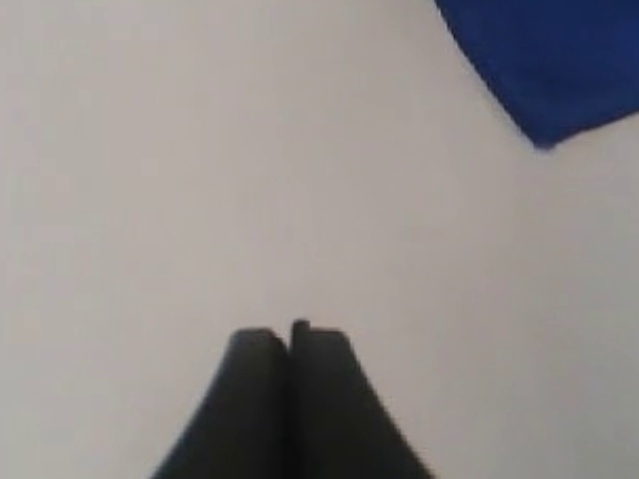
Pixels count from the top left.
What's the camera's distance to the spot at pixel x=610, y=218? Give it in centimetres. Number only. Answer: 40.6
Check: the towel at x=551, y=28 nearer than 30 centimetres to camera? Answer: no
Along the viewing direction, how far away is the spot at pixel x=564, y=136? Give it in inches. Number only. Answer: 16.7
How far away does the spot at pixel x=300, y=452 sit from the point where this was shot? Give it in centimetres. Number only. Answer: 9.3
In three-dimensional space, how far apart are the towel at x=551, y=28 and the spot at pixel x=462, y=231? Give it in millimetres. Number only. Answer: 108
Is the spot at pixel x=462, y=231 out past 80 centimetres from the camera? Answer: no
